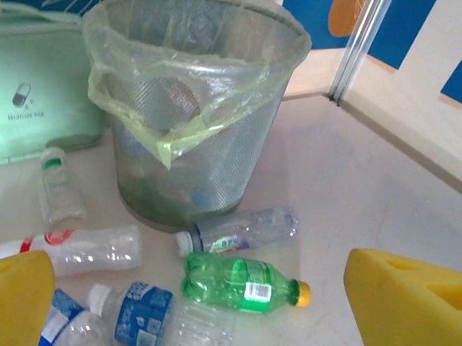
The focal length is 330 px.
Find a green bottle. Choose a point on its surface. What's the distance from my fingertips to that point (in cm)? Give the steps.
Where the fingertips would meet: pixel (198, 266), depth: about 9.4 cm
Green bottle: pixel (238, 283), depth: about 38.2 cm
Forward = object depth - fingertip depth = 38.2 - 9.4 = 28.8 cm
Right of the fingertips: about 5.1 cm
Down from the fingertips: about 12.7 cm
Straight-line distance = sqrt(forward^2 + right^2 + down^2) = sqrt(28.8^2 + 5.1^2 + 12.7^2) = 31.9 cm
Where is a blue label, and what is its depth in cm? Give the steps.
Position in the image: (145, 310)
Edge pixels: (120, 309), (164, 322)
Size in pixels = sqrt((164 - 120)^2 + (322 - 309)^2) = 46 px
Real size: about 4.7 cm
Distance = focal length * real size / size in pixels = 330 * 4.7 / 46 = 33.7 cm
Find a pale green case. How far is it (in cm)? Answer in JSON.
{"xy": [6, 65], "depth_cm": 46.3}
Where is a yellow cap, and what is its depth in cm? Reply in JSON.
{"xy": [304, 300], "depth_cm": 40.5}
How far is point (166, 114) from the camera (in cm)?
33.2
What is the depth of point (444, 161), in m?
0.742
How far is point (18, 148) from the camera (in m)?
0.546
